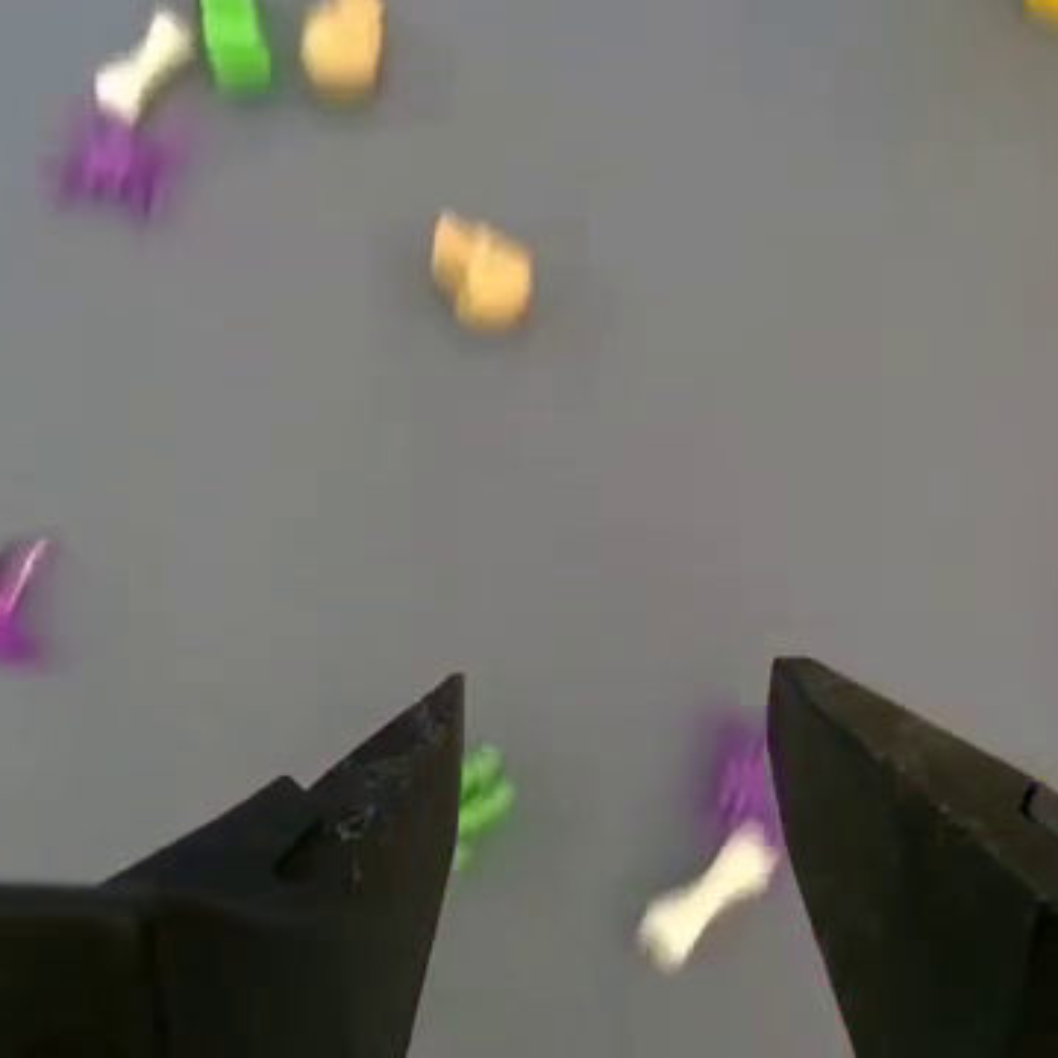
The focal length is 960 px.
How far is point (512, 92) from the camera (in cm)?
21.2
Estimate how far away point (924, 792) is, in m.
0.071
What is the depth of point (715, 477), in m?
0.189
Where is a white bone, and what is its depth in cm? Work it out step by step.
Position in the image: (736, 877)
Opposite edges: (647, 950), (766, 844)
Apparent size = √((766 - 647)² + (950 - 844)²) = 159 px
Real size ≈ 2.7 cm
Distance = focal length · real size / apparent size = 960 · 2.7 / 159 = 16.3 cm
